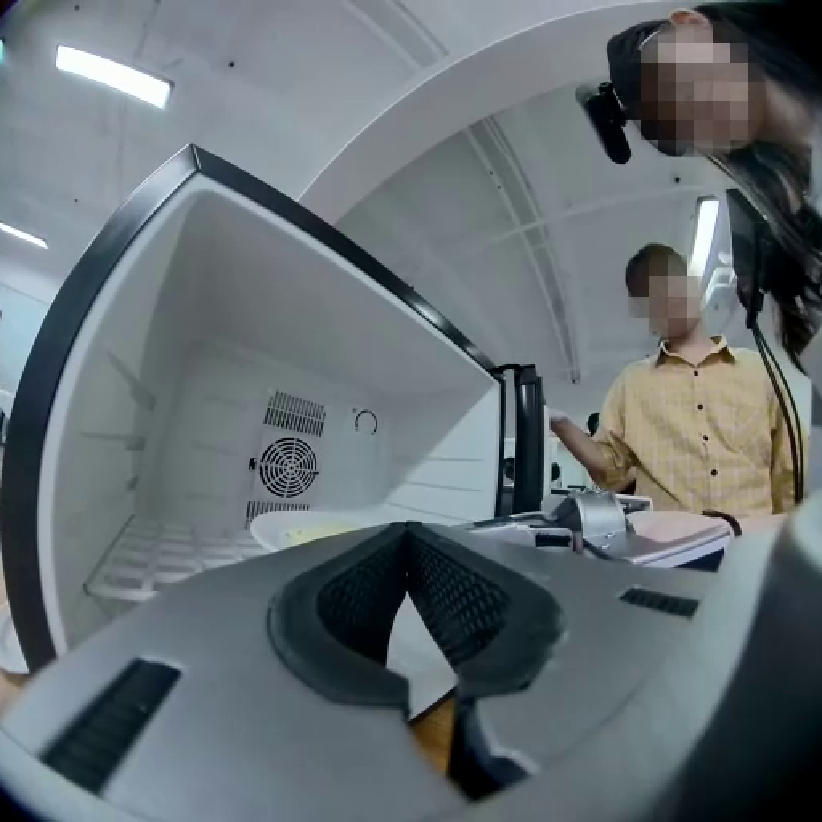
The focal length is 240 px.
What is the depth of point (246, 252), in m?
0.13
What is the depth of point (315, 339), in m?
0.24
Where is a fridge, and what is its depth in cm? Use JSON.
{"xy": [188, 321], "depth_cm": 18.1}
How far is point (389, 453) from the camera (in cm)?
41.2
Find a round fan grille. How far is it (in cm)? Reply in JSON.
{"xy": [289, 467], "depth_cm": 30.3}
